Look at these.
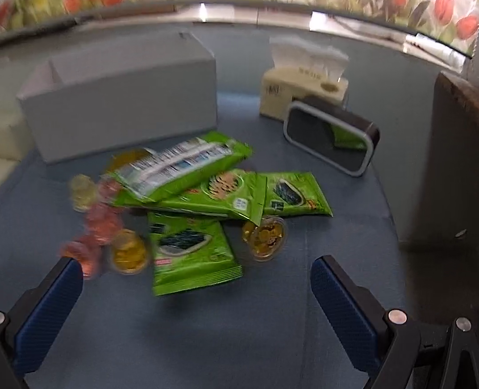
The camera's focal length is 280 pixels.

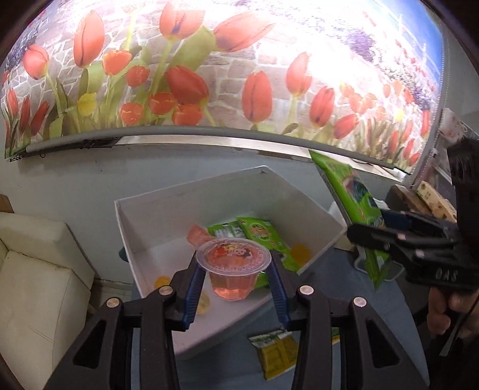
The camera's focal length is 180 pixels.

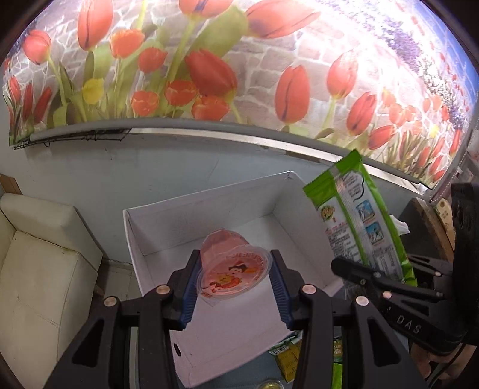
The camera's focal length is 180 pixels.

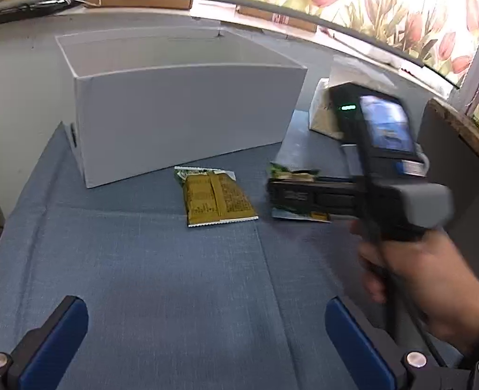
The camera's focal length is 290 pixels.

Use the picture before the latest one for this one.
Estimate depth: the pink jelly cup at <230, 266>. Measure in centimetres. 9 centimeters
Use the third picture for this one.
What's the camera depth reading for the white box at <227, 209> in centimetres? 30 centimeters
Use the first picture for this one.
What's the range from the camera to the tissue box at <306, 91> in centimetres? 39 centimeters
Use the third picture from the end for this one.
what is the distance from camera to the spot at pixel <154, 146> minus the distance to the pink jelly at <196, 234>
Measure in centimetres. 5 centimeters
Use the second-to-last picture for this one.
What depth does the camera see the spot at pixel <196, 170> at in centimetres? 39 centimeters
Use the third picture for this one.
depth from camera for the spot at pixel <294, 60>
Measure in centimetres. 20 centimeters
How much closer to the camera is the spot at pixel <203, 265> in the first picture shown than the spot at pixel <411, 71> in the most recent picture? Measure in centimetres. 49 centimeters
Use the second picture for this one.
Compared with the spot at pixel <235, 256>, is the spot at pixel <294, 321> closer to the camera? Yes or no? yes
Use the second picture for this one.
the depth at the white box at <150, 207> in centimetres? 26 centimeters
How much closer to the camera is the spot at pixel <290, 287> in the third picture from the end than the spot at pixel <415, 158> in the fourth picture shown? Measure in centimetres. 13 centimeters
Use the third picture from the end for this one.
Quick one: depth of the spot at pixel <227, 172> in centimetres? 43 centimeters
